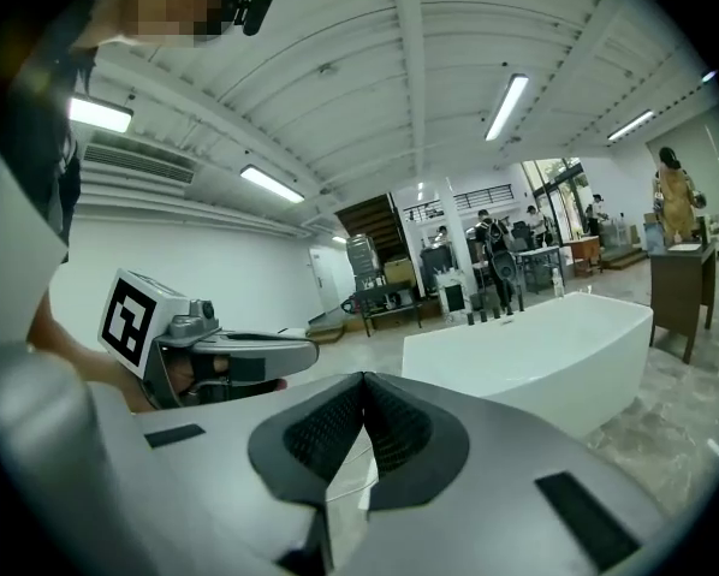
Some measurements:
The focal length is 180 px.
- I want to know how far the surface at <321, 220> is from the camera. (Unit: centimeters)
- The camera is 450.1 centimeters from the surface at <321, 220>.
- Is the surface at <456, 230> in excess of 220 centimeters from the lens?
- Yes
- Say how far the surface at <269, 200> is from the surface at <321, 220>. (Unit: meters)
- Somewhere around 1.705 meters.
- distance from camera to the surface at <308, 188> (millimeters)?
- Roughly 2964 millimeters.
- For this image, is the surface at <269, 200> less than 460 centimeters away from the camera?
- Yes
